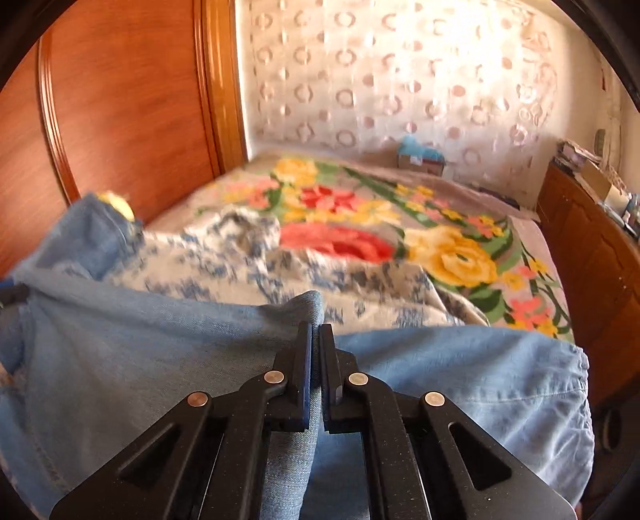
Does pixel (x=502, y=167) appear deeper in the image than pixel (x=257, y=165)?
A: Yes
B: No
A
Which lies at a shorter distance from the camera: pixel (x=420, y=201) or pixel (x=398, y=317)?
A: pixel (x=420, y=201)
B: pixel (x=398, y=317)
B
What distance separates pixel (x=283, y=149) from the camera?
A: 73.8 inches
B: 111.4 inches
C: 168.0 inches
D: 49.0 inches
A
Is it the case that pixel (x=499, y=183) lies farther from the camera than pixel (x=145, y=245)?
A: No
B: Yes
B
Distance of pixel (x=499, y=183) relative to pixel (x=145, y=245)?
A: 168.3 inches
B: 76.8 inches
B
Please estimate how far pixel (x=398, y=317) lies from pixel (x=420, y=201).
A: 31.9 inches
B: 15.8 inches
A
